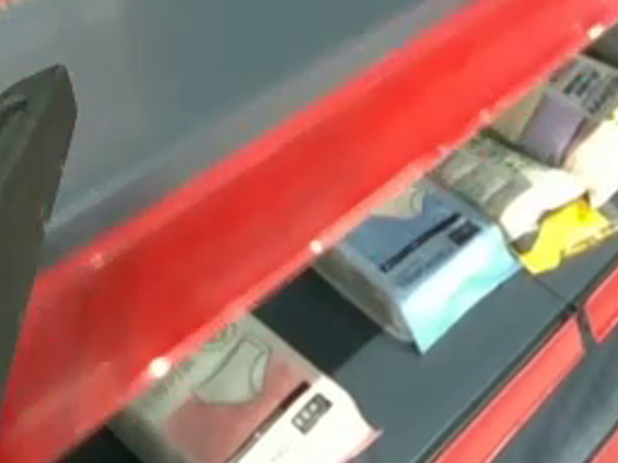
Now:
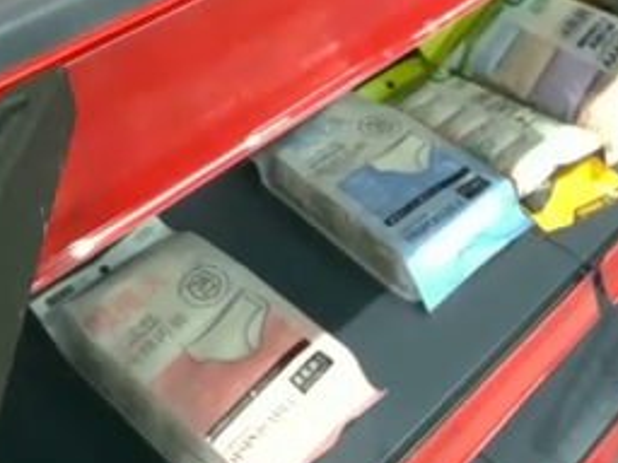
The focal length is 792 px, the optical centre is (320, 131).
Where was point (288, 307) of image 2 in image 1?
[289, 351]
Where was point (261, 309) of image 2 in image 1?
[264, 353]
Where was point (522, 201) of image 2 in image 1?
[511, 244]
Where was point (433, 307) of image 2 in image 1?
[425, 349]
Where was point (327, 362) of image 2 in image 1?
[325, 404]
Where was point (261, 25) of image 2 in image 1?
[271, 191]
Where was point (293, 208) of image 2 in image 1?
hidden
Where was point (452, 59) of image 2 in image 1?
hidden
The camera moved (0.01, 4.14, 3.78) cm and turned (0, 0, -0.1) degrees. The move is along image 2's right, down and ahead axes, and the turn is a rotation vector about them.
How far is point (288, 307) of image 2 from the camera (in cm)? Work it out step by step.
In image 1: (289, 351)
Lens distortion: small
Corrected for the turn = (289, 351) rotated by (0, 0, 0.1) degrees = (289, 351)
Shift in y = 351 - 307 = 44 px
Pixels from centre = 351 - 131 = 220 px
Depth = (focal length · move down - pixels from centre · move ahead) / shift = (792 · 4.14 - 220 · 3.78) / 44 = (3278.88 - 831.6) / 44 = 2447.28 / 44 = 55.6 cm
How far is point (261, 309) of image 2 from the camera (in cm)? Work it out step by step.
In image 1: (264, 353)
Lens distortion: small
Corrected for the turn = (264, 353) rotated by (0, 0, 0.1) degrees = (264, 353)
Shift in y = 353 - 309 = 44 px
Pixels from centre = 353 - 131 = 222 px
Depth = (focal length · move down - pixels from centre · move ahead) / shift = (792 · 4.14 - 222 · 3.78) / 44 = (3278.88 - 839.16) / 44 = 2439.72 / 44 = 55.4 cm
